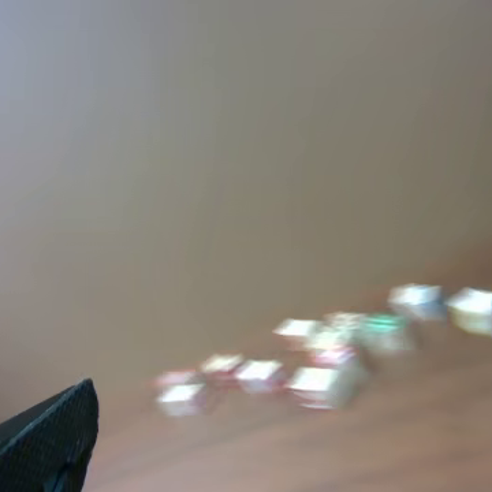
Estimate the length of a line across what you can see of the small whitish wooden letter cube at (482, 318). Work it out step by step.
True span ≈ 4.3 cm
Edges: (480, 334), (487, 291)
Span in pixels = sqrt((487 - 480)^2 + (334 - 291)^2) = 44 px
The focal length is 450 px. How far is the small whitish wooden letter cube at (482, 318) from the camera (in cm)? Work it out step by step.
Distance = focal length * true span / span in pixels = 450 * 4.3 / 44 = 44.0 cm
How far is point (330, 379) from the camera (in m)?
0.463
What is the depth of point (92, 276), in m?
0.723
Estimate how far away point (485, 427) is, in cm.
33.7
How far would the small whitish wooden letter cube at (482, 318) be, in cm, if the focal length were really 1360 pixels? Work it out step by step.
Distance = focal length * true span / span in pixels = 1360 * 4.3 / 44 = 132.9 cm
